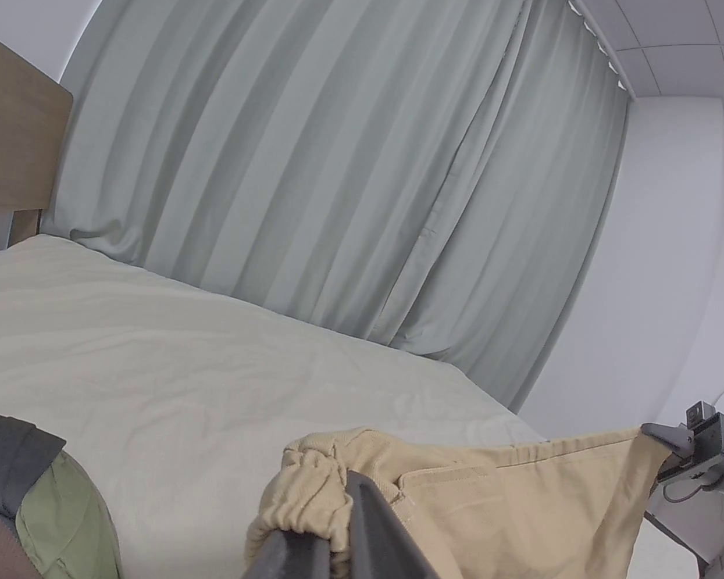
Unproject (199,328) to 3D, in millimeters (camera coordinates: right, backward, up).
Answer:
(-397, -669, -91)

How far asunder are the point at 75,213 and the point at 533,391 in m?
2.622

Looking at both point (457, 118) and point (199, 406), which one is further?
point (457, 118)

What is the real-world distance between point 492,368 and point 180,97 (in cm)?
203.0

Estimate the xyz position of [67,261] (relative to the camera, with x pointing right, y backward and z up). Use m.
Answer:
(-0.793, -0.598, 0.098)

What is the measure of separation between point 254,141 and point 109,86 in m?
0.523

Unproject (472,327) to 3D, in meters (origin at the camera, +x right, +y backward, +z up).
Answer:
(0.604, -1.597, -0.199)

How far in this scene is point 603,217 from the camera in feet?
6.034

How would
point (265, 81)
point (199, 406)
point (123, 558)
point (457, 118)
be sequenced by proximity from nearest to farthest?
point (123, 558) < point (199, 406) < point (265, 81) < point (457, 118)

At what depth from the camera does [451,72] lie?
3.858 ft

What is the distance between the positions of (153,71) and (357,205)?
34.19 inches

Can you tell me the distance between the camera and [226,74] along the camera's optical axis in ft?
2.745

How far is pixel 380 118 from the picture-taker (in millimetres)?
1116

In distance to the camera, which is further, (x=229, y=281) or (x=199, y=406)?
(x=229, y=281)

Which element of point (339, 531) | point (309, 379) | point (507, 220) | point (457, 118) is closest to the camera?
point (339, 531)

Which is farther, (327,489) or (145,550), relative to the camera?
(145,550)

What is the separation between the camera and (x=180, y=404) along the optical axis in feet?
1.258

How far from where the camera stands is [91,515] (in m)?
0.145

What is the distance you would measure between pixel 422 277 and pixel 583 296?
4.491ft

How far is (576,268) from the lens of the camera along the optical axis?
1.826 m

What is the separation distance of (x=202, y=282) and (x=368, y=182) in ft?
2.416

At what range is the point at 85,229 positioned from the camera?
29.26 inches

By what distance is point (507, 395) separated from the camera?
1885 mm
